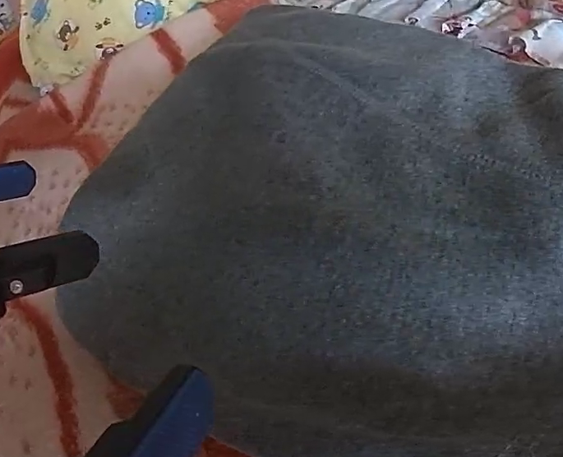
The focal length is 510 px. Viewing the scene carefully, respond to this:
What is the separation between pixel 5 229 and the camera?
40.9 centimetres

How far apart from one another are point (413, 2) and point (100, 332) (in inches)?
13.02

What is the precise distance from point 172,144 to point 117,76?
256 millimetres

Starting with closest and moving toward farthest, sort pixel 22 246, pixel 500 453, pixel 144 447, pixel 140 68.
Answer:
1. pixel 144 447
2. pixel 500 453
3. pixel 22 246
4. pixel 140 68

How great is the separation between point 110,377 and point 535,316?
0.726ft

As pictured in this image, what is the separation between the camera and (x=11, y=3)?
0.662 metres

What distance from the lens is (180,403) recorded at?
4.08 inches

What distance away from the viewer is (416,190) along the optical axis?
19.0 cm

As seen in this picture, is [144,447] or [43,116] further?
[43,116]

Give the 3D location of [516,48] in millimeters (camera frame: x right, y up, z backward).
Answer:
(151, 122, -296)

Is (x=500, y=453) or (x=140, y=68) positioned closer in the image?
(x=500, y=453)

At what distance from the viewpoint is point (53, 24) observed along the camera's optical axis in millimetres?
469

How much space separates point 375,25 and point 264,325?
0.173 m

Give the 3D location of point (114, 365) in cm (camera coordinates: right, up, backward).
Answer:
(-8.0, -6.1, -22.2)

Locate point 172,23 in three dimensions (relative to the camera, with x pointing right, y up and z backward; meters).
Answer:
(-0.120, 0.202, -0.480)

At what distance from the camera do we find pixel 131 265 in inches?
9.94

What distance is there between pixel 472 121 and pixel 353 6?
256 millimetres

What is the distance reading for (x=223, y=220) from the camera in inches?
9.10

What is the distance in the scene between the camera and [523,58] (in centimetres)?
29.1

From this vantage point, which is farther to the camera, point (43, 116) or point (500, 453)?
point (43, 116)

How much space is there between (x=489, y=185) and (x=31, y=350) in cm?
29.4

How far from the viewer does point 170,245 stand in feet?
0.807

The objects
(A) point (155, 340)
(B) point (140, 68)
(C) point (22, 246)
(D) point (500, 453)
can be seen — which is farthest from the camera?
(B) point (140, 68)
